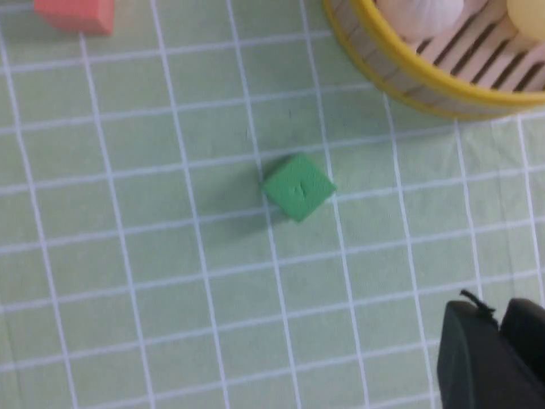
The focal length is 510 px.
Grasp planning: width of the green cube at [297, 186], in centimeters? About 3.3 cm
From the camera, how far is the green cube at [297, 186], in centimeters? About 31.3 cm
